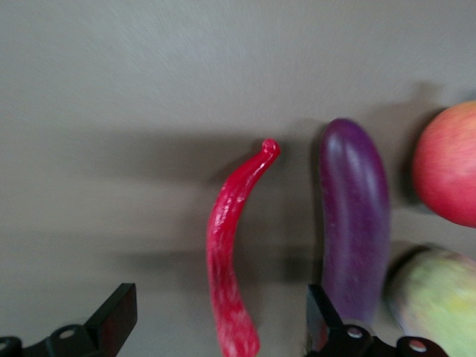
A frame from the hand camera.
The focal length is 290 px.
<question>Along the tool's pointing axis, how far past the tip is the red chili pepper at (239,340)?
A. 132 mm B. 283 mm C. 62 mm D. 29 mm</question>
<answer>D.</answer>
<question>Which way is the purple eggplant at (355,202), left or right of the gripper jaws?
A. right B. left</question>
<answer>A.</answer>
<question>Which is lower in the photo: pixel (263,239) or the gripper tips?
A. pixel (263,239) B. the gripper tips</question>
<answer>B.</answer>
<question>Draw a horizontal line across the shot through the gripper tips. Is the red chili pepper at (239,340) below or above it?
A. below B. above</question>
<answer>A.</answer>
